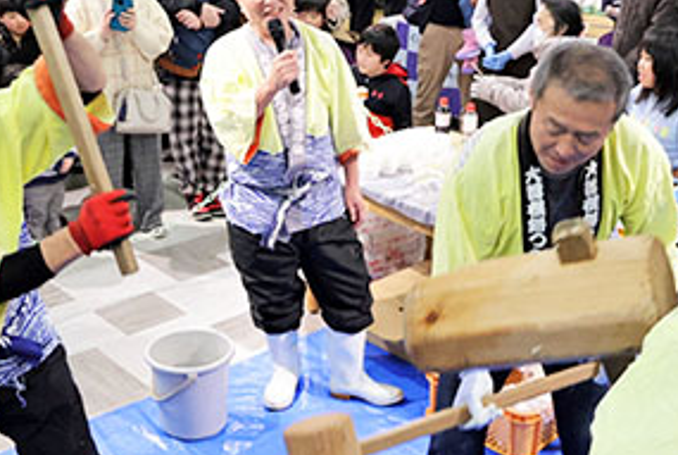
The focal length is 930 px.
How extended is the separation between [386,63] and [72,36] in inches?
138

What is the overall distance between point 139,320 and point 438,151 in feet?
5.41

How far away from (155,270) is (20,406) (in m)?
2.73

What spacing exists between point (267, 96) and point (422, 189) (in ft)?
3.70

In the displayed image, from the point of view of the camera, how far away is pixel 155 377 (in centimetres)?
342

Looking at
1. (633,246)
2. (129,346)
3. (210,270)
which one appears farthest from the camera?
(210,270)

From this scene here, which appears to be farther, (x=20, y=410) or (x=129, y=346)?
(x=129, y=346)

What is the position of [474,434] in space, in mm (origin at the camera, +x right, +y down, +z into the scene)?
(367, 562, 2524)

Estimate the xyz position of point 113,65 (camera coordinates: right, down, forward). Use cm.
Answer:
(-127, -90, 521)

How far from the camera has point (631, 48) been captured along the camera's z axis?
4871 millimetres

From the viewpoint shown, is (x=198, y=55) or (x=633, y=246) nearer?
(x=633, y=246)

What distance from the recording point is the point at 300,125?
3.28 m

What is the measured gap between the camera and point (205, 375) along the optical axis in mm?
3405

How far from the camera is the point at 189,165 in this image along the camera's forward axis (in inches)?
231

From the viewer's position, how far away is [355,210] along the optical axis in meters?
3.59

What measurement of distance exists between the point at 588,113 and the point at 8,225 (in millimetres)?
1372

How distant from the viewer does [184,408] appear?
344cm

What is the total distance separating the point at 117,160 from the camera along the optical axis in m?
5.42

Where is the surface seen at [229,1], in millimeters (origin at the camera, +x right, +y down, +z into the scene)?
(-687, -1412, 5827)

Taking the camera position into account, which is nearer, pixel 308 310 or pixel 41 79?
pixel 41 79

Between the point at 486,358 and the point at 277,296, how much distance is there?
2108 millimetres

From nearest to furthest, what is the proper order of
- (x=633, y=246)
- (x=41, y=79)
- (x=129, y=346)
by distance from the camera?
(x=633, y=246) < (x=41, y=79) < (x=129, y=346)

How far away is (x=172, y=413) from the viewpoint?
11.4ft
